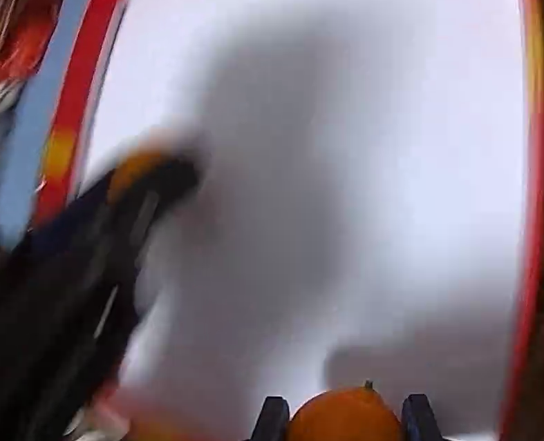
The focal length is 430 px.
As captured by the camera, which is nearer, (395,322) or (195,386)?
(395,322)

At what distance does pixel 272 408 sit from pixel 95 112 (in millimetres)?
218

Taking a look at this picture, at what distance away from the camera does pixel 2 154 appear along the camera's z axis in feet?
1.72

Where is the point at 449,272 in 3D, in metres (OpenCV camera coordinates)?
(0.046, 0.012, 0.102)

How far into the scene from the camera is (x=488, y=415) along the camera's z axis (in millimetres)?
88

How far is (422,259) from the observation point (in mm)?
108

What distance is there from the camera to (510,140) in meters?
0.10

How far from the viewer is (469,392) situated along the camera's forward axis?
93 mm

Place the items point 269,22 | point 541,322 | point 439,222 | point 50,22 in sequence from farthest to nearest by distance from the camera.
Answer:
1. point 50,22
2. point 269,22
3. point 439,222
4. point 541,322

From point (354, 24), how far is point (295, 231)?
0.245 feet

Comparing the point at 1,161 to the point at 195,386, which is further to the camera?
the point at 1,161

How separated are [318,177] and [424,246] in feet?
0.14

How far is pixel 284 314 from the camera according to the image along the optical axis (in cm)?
13.6

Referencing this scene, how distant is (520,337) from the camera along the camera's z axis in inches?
3.44

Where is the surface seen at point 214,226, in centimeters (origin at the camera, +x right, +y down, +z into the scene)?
(-2.2, 0.2, 16.4)

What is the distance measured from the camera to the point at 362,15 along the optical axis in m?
0.13

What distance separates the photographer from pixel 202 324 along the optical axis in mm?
163

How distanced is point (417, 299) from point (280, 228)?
5.3 cm

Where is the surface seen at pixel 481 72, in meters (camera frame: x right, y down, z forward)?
(0.056, -0.044, 0.104)

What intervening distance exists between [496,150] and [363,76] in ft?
0.16

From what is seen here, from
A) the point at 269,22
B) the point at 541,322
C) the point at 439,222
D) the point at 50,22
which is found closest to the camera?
the point at 541,322

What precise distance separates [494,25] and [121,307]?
0.412 feet

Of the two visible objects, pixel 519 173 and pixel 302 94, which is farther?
pixel 302 94
